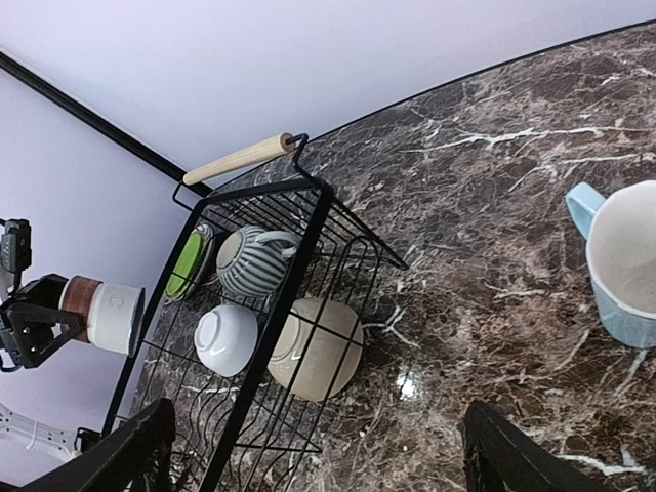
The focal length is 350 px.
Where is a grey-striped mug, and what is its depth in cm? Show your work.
Position in the image: (253, 256)
Edge pixels: (241, 294), (265, 230)
Apparent size = √((265 - 241)² + (294 - 230)²) = 68 px
Physical size ≈ 9.3 cm
Depth = focal length · physical size / apparent size = 350 · 9.3 / 68 = 47.9 cm
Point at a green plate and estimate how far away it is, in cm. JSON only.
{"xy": [195, 250], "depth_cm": 71.6}
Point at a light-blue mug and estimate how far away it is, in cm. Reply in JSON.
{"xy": [618, 224], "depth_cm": 16.0}
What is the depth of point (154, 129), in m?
0.821
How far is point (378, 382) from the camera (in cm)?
34.0
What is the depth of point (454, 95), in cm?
45.5
